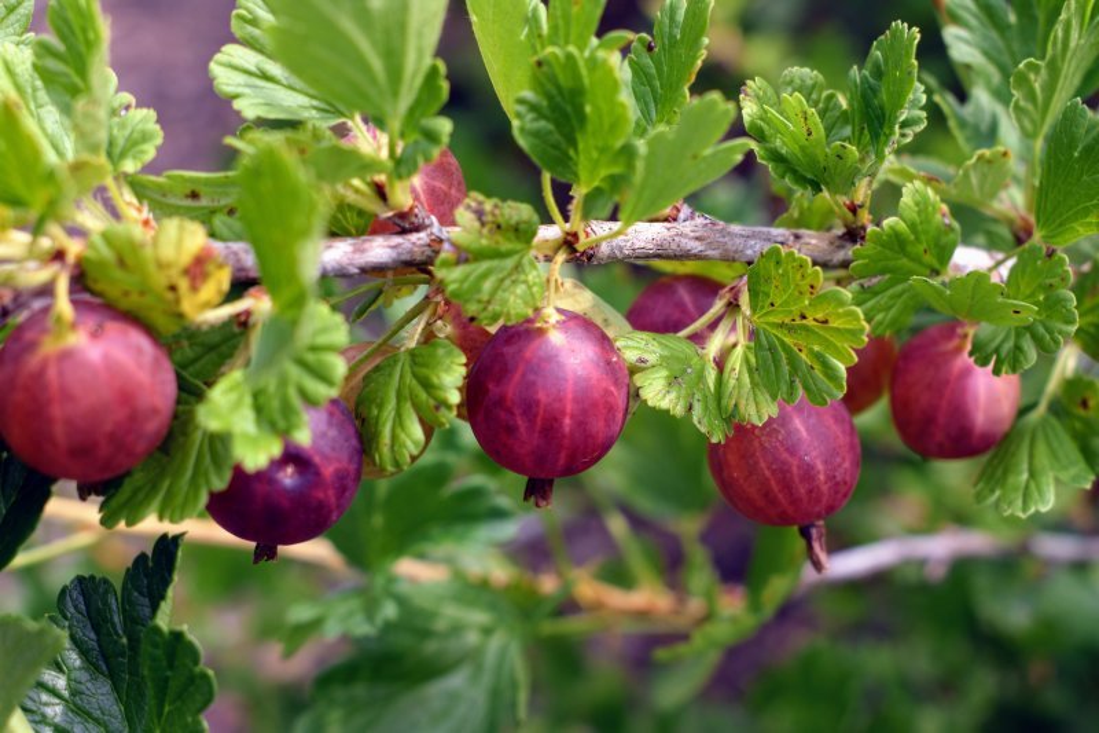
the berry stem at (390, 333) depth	7.1 inches.
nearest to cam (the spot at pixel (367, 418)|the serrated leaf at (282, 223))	The serrated leaf at (282, 223).
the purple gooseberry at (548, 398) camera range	6.7 inches.
